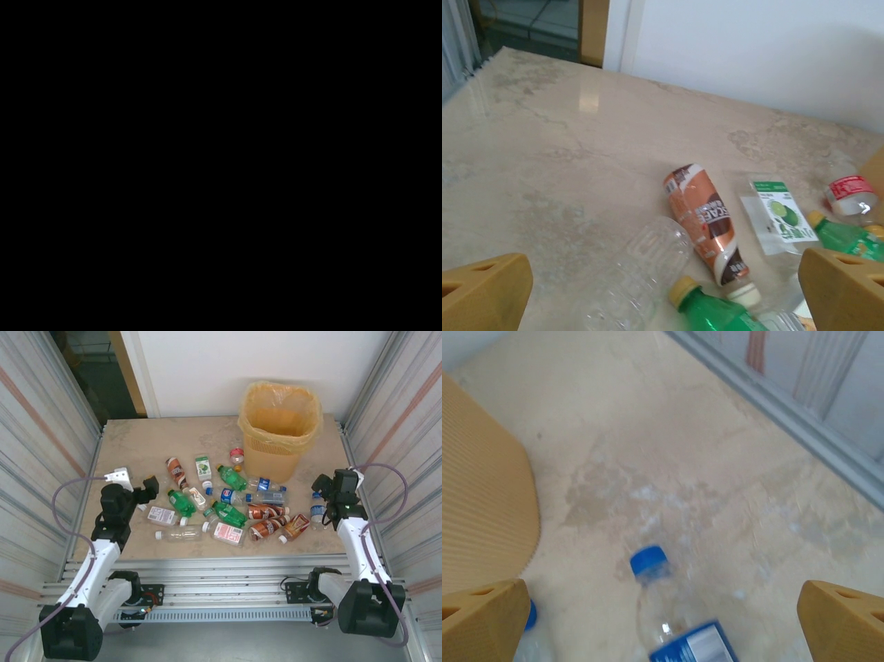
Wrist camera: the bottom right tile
Based on the wrist camera, what up or down move of the end effector aligns it with the blue-capped bottle near (673,613)? A rough figure will do. Answer in a sentence.
On the wrist cam picture, the blue-capped bottle near (673,613) is away from where the fingers aim, vertically, by 5 inches down.
What's the approach-axis offset to the blue-capped bottle near (673,613) from the fingertips? A rough figure will do. Answer in a sentence.
The along-axis distance from the fingertips to the blue-capped bottle near (673,613) works out to 4 inches.
